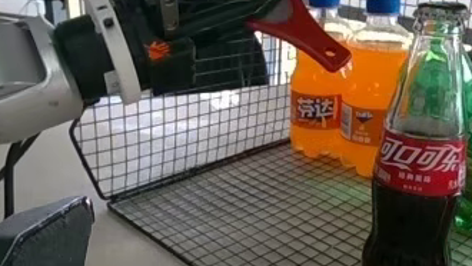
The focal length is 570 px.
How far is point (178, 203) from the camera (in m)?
0.464
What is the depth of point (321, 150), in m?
0.536
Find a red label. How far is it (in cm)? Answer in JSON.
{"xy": [411, 165], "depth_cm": 31.7}
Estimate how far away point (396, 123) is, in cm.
32.4
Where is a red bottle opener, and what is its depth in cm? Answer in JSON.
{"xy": [288, 22], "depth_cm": 35.2}
